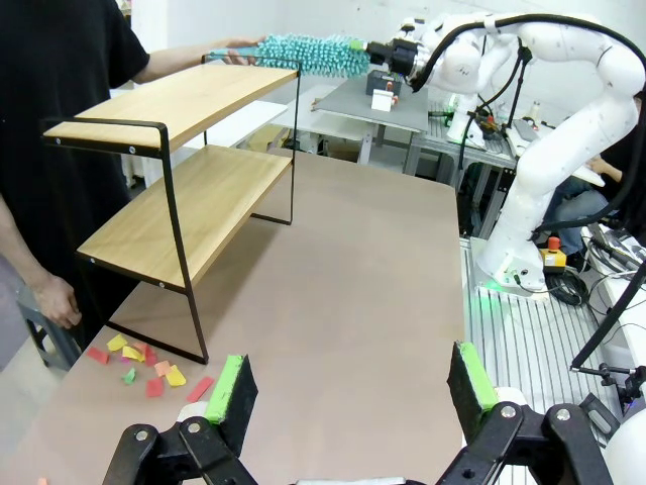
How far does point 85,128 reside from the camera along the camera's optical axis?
33.6 centimetres

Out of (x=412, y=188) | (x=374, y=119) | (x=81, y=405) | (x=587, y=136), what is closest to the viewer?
(x=81, y=405)

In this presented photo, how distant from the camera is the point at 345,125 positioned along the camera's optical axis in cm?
213.7

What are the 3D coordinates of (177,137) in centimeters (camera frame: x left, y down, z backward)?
(14.4, -10.7, -32.4)

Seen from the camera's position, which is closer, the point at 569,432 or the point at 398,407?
the point at 569,432

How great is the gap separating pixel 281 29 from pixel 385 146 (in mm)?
1843

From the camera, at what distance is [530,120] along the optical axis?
2.512 metres

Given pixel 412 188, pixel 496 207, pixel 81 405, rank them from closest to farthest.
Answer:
pixel 81 405 → pixel 412 188 → pixel 496 207

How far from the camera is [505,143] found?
2.060 metres

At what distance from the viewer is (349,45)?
0.785 m

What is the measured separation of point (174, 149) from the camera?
0.324m

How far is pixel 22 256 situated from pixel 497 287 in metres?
1.099

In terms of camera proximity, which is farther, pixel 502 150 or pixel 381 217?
pixel 502 150

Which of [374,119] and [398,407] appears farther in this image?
[374,119]

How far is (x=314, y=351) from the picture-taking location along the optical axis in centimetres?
55.8

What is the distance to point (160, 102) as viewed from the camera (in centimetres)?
41.1

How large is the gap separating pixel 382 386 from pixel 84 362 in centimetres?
46.9

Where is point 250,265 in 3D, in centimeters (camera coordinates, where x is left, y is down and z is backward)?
(14.6, 3.2, -70.3)

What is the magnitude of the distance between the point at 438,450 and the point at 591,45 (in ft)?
2.641

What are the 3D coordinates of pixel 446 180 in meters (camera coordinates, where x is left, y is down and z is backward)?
(-0.989, -0.560, -2.864)

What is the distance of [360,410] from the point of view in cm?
48.2

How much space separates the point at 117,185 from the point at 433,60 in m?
0.794

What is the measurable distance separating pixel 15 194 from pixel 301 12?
3.425 meters
